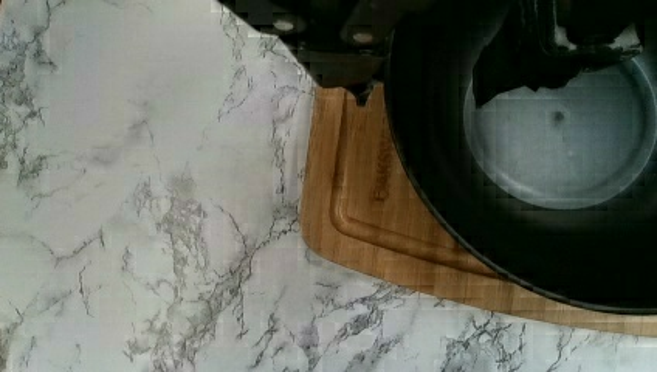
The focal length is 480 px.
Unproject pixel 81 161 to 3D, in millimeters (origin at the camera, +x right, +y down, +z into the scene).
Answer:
(-150, -11, 282)

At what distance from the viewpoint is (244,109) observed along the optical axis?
0.27 m

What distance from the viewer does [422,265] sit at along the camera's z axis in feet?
0.77

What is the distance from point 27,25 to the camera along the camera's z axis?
0.30 m

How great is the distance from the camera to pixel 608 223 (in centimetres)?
22.4

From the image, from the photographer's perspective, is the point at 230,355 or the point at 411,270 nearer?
the point at 411,270

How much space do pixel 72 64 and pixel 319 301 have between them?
205mm

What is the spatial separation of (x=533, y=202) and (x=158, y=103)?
0.21m

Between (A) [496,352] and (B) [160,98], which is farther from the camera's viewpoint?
(B) [160,98]

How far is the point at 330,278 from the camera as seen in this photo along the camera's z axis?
0.841 ft

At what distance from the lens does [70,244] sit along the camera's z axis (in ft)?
0.91

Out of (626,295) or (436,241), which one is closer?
(626,295)

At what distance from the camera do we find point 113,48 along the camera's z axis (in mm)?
288

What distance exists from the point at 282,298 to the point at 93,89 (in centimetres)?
16.8

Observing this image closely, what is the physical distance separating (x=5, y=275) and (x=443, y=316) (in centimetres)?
25.2

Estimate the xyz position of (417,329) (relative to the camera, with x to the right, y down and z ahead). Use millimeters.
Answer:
(42, 77, 248)

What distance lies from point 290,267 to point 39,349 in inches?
6.01

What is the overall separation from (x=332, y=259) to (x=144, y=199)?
117 mm

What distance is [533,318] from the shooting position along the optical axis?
0.23 metres

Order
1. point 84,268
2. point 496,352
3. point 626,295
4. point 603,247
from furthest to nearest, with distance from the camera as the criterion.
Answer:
point 84,268, point 496,352, point 603,247, point 626,295

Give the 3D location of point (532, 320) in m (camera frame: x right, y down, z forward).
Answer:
(0.099, 0.070, 0.243)

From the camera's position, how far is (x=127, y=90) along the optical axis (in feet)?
0.93

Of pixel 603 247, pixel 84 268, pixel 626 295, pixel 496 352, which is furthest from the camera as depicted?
pixel 84 268
